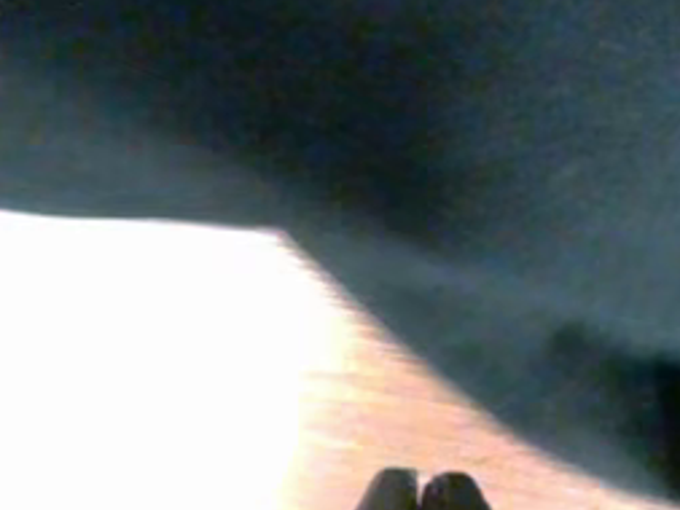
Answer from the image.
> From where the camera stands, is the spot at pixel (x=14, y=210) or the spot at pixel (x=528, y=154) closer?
The spot at pixel (x=528, y=154) is in front.
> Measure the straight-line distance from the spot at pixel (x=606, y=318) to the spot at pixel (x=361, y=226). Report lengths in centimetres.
Estimated: 4.3 cm.
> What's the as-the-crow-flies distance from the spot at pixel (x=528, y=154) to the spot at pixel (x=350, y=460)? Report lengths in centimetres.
It's about 9.1 cm.
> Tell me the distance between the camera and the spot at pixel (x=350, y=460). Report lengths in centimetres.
19.1 cm.
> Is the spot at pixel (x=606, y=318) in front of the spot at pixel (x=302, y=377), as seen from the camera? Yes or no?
Yes.
